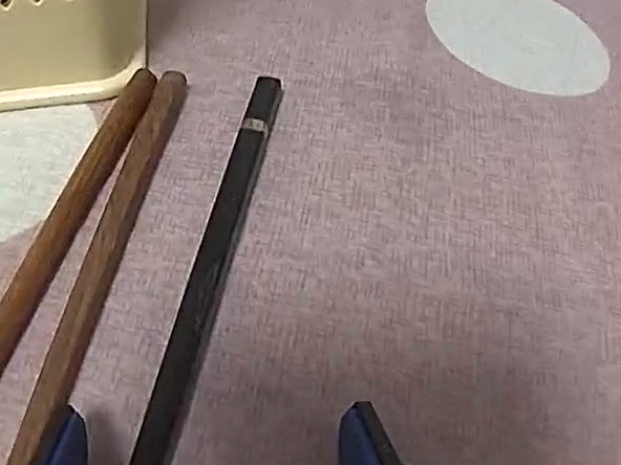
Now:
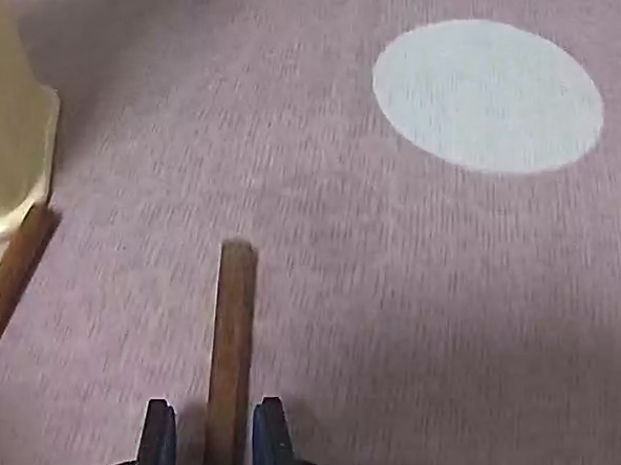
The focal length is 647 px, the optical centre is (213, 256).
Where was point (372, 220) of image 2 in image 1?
[438, 111]
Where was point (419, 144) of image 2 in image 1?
[468, 63]
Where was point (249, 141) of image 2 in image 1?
[327, 44]
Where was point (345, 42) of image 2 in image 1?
out of view
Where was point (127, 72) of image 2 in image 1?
out of view
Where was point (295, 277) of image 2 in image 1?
[381, 145]
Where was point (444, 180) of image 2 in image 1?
[491, 91]
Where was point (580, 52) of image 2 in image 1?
[588, 18]
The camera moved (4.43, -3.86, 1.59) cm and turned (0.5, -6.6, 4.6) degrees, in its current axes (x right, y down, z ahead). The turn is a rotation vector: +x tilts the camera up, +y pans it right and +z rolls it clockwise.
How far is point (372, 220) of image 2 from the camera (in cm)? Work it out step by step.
Same point in image 1: (438, 111)
Lens distortion: too large to triangulate
Depth: about 15.6 cm
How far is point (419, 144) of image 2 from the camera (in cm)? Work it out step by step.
Same point in image 1: (468, 63)
Lens distortion: too large to triangulate
Depth: about 16.7 cm
